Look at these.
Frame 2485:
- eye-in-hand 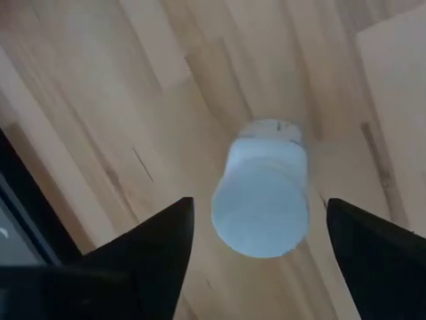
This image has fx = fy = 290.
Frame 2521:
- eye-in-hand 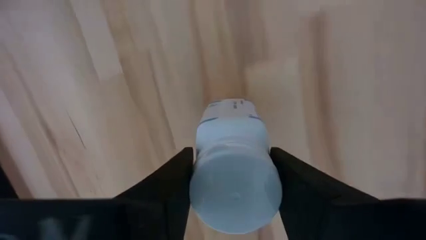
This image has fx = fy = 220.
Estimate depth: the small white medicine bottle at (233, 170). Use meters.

0.079 meters

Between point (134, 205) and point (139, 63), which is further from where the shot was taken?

point (139, 63)

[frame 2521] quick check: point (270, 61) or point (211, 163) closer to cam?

point (211, 163)

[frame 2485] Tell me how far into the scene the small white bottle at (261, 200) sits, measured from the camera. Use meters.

0.118 meters

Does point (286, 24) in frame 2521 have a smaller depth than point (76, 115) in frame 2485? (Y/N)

Y

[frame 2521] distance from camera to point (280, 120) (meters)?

0.180 meters

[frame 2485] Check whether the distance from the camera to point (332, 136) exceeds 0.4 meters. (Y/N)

N

